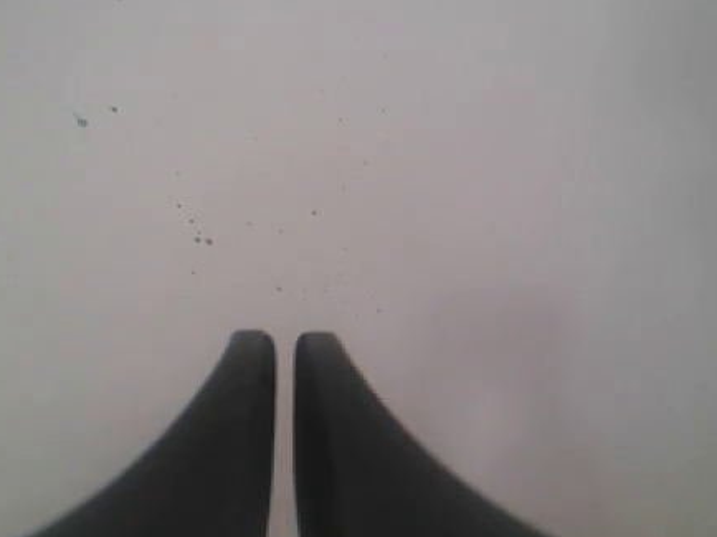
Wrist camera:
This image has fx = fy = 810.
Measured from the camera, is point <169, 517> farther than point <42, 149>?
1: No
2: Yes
1

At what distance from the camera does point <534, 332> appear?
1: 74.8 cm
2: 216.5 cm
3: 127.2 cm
1

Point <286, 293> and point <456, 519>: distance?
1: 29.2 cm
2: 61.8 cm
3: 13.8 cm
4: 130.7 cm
2

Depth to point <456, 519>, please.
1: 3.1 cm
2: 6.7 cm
2

